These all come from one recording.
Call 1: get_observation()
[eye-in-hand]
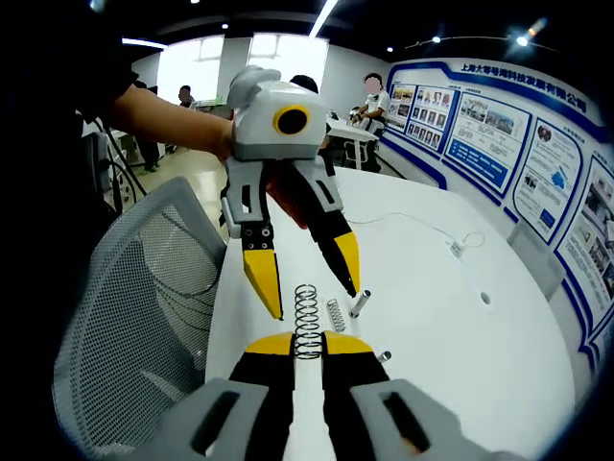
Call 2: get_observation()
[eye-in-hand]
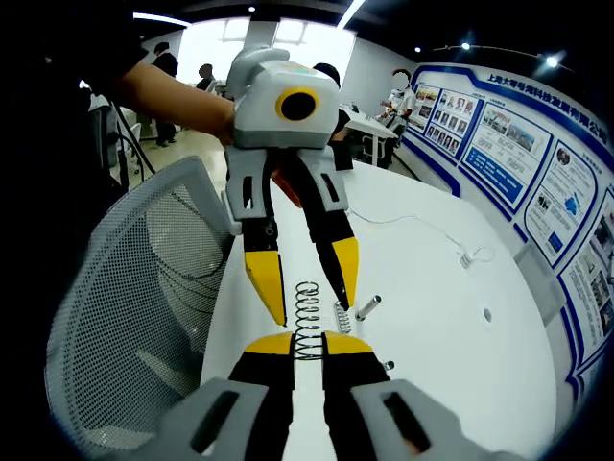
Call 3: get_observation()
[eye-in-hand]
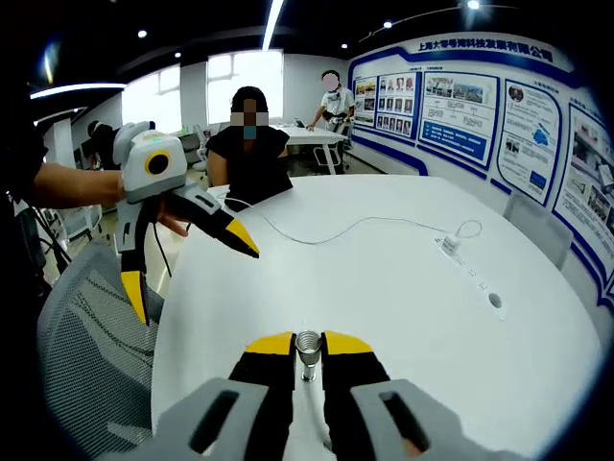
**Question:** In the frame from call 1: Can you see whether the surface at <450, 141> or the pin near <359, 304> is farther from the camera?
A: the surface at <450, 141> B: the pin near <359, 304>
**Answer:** A

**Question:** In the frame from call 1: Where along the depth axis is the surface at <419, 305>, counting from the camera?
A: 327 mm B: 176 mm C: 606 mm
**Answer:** A

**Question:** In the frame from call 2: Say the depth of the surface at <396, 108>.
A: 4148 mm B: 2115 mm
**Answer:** B

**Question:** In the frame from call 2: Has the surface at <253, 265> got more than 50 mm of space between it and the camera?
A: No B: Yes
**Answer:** B

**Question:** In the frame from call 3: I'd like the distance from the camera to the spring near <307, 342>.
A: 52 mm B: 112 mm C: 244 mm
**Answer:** B

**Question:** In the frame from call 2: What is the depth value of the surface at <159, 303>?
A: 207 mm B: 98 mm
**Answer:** A

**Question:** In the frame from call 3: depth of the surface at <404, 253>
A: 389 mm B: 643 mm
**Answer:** A

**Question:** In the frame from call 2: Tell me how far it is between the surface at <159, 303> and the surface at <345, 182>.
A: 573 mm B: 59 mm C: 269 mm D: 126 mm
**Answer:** A

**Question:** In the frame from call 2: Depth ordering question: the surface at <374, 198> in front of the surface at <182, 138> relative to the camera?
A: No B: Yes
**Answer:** B

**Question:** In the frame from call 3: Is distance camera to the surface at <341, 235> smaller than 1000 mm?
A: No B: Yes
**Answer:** B

